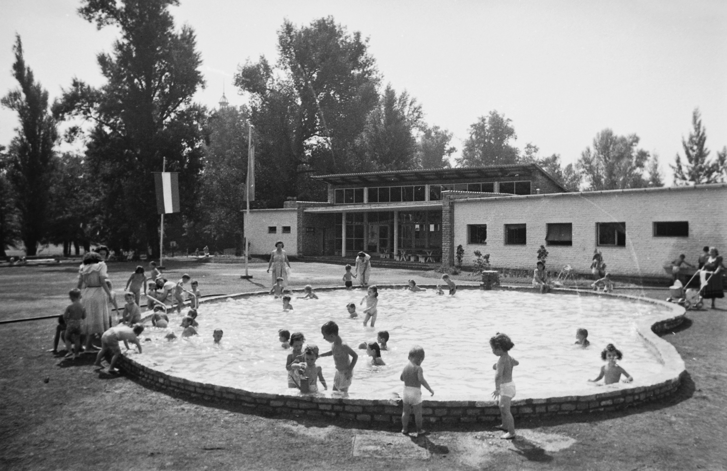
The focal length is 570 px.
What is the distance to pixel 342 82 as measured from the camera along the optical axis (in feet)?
184

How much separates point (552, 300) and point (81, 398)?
15119 millimetres

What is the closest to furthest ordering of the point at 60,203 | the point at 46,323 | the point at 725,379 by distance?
the point at 725,379 → the point at 46,323 → the point at 60,203

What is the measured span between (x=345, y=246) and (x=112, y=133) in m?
19.5

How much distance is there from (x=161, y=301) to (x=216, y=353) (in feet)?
17.0

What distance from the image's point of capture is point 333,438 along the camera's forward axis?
19.4 feet

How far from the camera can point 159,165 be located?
136ft

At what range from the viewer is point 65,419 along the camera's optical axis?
21.2 ft

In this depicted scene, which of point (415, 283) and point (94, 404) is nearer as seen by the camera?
point (94, 404)

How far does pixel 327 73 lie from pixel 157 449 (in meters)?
52.8

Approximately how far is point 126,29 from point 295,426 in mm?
42359

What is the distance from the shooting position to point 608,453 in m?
5.47

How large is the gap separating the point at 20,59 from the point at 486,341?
40.9 ft

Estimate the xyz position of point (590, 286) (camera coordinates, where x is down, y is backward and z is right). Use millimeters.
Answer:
(1951, -21719, 8682)

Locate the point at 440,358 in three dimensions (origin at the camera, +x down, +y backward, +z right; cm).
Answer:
(235, -1088, 147)

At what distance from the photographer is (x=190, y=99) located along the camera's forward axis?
1736 inches

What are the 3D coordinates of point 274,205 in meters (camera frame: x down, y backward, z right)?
(-2.90, -55.41, -8.70)

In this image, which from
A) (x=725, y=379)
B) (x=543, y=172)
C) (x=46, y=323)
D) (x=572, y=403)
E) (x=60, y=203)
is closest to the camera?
(x=572, y=403)

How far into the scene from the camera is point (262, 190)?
56.4 m

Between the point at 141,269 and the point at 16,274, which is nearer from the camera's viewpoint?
the point at 141,269

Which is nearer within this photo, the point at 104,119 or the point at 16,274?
the point at 16,274

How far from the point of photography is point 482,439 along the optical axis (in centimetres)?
589

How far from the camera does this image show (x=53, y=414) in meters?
6.65
